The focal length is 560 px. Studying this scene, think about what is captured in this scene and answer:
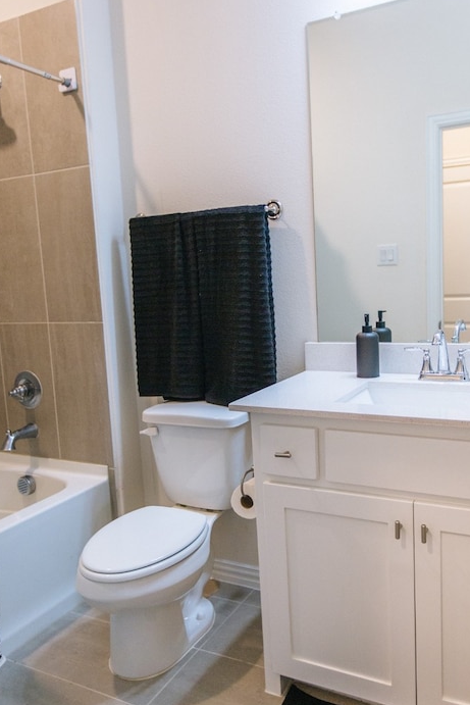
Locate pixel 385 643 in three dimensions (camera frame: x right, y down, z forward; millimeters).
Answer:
(381, 733, 1396)

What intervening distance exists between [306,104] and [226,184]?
0.38 m

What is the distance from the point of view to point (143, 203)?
2.20m

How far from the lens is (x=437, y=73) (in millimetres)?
1620

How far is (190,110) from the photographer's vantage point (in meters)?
2.04

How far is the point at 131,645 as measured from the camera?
1.71 metres

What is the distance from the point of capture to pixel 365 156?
175 centimetres

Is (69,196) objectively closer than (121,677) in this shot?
No

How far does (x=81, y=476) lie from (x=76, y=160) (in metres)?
1.22

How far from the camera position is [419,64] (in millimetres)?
1643

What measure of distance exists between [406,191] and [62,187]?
1279 mm

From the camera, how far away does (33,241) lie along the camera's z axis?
7.50 ft

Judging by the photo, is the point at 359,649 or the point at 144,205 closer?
the point at 359,649

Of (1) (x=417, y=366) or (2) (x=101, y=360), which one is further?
(2) (x=101, y=360)

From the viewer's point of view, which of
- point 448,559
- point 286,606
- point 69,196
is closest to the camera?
point 448,559

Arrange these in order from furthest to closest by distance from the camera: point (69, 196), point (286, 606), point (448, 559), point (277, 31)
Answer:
point (69, 196)
point (277, 31)
point (286, 606)
point (448, 559)

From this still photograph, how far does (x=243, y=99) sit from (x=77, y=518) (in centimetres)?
162

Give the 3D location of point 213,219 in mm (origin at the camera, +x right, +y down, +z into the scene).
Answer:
(-71, -450, 1919)

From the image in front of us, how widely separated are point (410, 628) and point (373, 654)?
14 centimetres

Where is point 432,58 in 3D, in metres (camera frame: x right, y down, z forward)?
(0.58, -0.86, 1.62)

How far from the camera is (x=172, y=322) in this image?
2.04m

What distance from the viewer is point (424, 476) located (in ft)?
4.23

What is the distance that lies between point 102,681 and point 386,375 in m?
1.28
